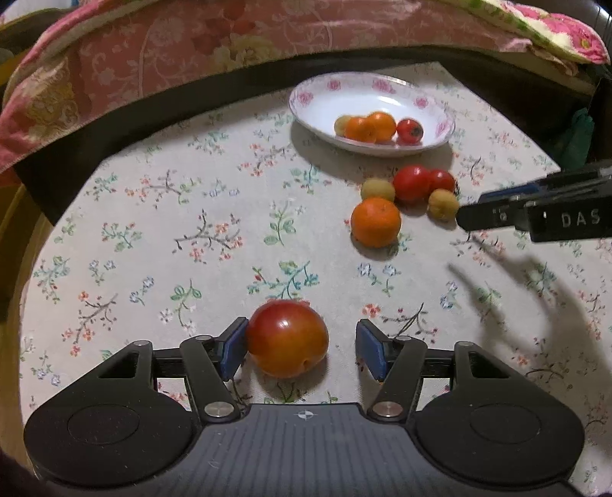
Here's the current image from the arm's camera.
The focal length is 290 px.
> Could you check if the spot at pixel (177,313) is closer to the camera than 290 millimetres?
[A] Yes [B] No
[A]
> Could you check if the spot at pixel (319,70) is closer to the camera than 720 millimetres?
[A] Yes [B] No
[A]
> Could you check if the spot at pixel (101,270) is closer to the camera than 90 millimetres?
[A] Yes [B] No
[B]
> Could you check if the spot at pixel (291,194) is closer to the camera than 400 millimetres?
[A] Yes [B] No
[A]
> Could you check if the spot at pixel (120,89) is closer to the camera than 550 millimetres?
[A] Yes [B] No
[A]
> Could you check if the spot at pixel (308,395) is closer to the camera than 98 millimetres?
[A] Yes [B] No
[B]
